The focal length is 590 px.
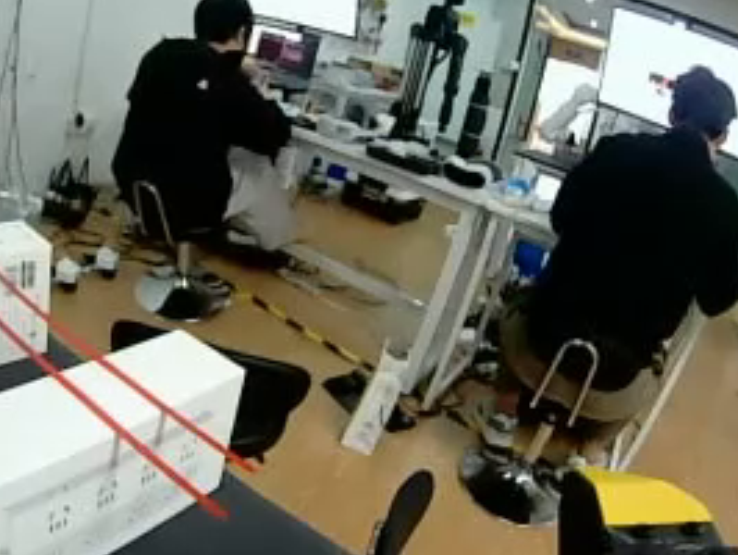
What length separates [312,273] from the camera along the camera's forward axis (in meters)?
2.85

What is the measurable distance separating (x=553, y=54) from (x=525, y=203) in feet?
14.39

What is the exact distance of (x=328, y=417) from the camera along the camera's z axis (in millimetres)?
1850

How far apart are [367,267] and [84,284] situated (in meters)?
1.56

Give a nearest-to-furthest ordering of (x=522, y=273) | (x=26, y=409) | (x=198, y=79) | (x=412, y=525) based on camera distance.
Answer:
(x=26, y=409), (x=412, y=525), (x=198, y=79), (x=522, y=273)

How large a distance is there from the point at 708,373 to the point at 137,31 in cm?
385.9

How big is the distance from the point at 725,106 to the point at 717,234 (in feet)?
1.14

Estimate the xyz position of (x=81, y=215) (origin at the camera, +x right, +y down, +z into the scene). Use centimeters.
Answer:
(-132.3, -28.0, 246.8)

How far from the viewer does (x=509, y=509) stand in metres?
1.63

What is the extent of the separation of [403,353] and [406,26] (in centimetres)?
431.8

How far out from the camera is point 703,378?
9.735ft

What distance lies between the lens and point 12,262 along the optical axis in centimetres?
40.2

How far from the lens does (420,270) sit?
3.32 metres

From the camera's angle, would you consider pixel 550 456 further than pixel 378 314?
No

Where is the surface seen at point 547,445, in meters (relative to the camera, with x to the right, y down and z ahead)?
(0.617, 0.558, 1.850)

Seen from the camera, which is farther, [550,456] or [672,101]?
[550,456]

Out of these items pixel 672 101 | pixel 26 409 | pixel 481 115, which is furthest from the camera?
pixel 481 115

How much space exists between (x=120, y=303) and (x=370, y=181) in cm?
243.8

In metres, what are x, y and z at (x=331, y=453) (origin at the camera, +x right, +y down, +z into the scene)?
(-0.095, 0.522, 1.685)

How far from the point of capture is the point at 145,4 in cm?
278.6

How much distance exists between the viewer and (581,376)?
1.38 m

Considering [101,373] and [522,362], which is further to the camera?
[522,362]

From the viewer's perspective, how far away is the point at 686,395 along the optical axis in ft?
8.85
